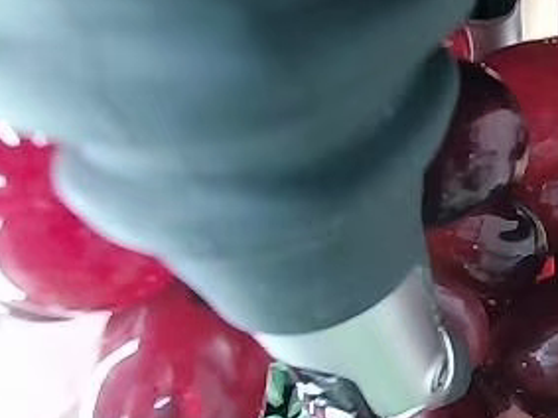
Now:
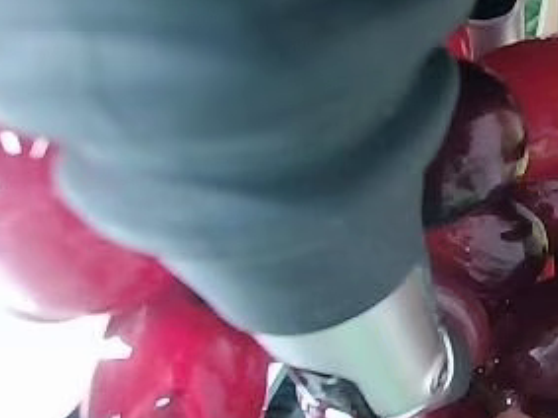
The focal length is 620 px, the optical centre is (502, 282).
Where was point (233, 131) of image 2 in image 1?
on the gripper
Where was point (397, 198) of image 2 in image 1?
on the gripper
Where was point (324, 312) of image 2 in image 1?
on the gripper
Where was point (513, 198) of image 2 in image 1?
on the gripper
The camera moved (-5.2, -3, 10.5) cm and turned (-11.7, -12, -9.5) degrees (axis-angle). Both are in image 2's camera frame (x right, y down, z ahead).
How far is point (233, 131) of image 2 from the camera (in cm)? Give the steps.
Match in image 1: it moves with the camera, so can't triangulate
Depth ≈ 4.9 cm
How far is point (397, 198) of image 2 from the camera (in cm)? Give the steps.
Match in image 1: it moves with the camera, so can't triangulate
Depth ≈ 6.2 cm
